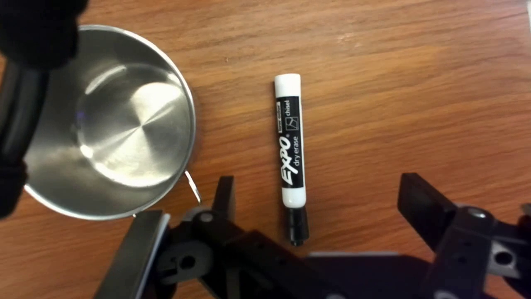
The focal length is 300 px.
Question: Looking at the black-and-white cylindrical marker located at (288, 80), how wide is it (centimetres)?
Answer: I'd put it at 1.7 cm.

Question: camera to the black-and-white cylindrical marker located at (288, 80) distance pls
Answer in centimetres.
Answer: 22.1 cm or so.

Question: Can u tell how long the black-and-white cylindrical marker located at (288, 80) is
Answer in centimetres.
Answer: Roughly 12.9 cm at its longest.

